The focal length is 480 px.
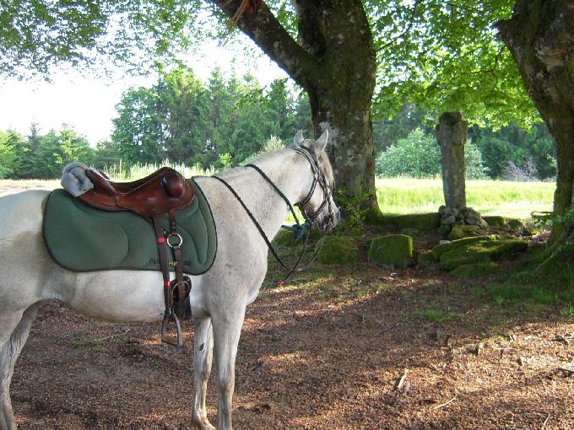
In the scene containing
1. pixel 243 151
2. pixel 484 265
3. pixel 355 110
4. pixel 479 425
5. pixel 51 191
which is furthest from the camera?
pixel 243 151

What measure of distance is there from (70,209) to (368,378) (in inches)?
117

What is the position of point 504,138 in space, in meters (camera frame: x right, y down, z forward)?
(20.42, -7.17, 44.54)

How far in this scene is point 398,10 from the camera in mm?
10914

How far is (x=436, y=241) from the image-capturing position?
885 cm

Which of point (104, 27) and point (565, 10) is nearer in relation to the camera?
point (565, 10)

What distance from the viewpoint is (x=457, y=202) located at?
10.3 m

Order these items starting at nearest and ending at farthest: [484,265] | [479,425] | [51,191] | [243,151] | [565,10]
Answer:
[51,191] → [479,425] → [565,10] → [484,265] → [243,151]

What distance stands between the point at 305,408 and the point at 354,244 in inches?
194

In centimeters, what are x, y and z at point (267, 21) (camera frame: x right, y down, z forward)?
(-37, -362, 888)

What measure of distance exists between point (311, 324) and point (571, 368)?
281 centimetres

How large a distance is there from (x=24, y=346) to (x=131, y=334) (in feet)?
3.63

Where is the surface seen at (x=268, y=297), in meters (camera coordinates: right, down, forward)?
(-0.27, 1.22, 7.13)

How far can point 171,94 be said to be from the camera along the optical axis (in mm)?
40897

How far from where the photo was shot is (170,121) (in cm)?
4016

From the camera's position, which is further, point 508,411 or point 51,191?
point 508,411

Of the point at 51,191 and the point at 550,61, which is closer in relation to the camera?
the point at 51,191

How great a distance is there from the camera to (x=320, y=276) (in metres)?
7.89

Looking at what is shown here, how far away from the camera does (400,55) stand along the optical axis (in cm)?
1117

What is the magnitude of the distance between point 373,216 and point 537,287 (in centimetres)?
353

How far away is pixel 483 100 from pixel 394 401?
10.1 m

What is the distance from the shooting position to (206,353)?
3.50 meters

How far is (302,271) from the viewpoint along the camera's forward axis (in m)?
8.21
